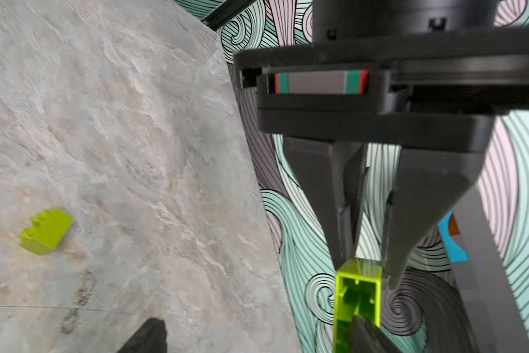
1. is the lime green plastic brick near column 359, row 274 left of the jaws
no
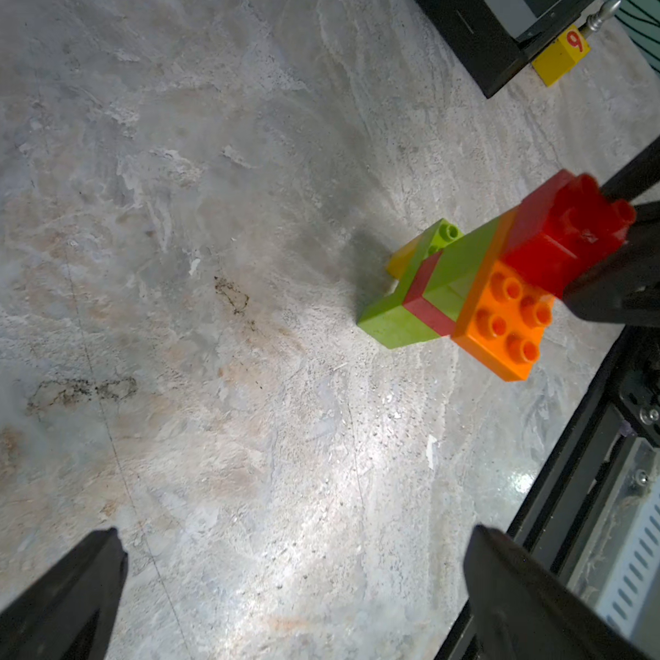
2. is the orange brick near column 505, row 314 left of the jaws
no
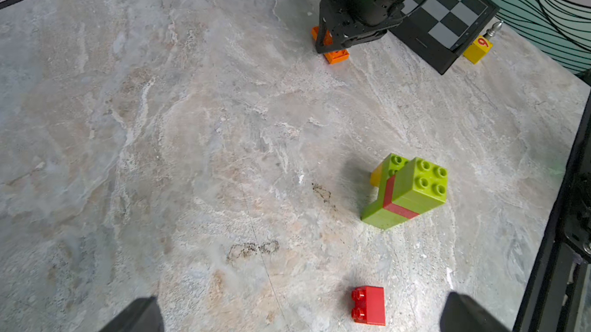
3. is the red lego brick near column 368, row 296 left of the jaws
no
